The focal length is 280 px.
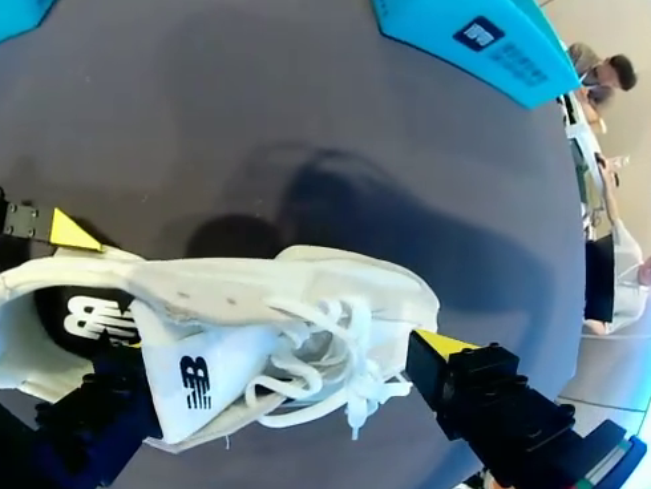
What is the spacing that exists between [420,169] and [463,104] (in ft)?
0.47

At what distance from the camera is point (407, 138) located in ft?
0.83

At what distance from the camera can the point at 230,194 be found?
188 mm

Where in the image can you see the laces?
[322,363]

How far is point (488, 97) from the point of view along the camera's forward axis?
328mm

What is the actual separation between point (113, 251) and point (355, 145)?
8.09 inches

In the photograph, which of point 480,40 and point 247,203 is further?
point 480,40

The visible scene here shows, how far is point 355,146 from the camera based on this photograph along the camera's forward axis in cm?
22.9

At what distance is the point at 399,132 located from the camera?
0.25 metres

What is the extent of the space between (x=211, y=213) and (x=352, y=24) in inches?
10.07

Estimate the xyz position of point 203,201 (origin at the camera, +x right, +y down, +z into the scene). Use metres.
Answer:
(-0.084, -0.030, 0.180)

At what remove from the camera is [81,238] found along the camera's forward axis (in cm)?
11.6

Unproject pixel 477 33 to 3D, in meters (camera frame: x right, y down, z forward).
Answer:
(0.192, -0.250, 0.230)

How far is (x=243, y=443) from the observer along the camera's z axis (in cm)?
18.0

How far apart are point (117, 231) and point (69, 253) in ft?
0.15

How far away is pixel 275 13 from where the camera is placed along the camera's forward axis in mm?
206

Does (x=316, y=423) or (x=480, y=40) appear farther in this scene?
(x=480, y=40)

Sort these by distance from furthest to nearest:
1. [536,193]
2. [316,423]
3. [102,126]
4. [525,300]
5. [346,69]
[536,193] → [525,300] → [346,69] → [316,423] → [102,126]

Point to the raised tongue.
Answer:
[189,384]
